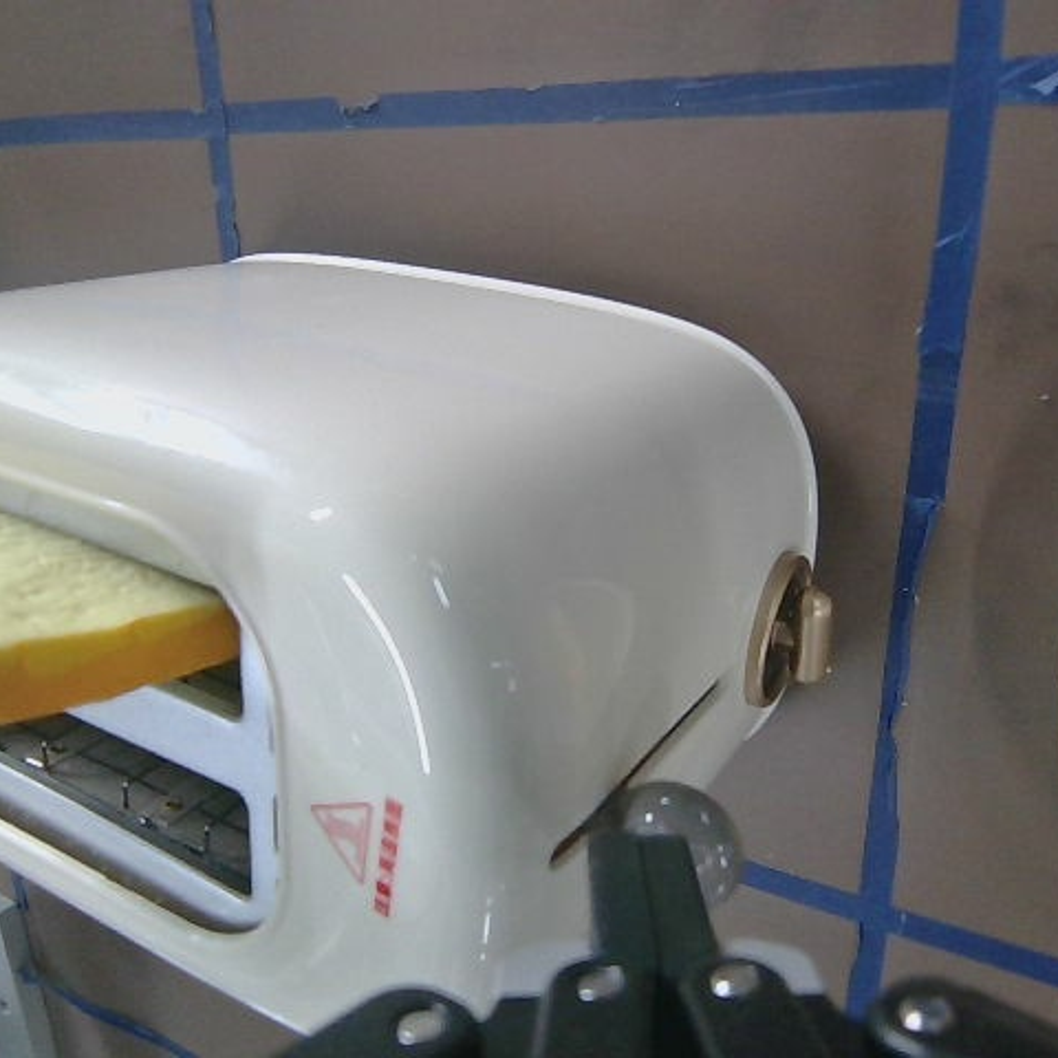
the round dial span (centimeters) ... 3.6
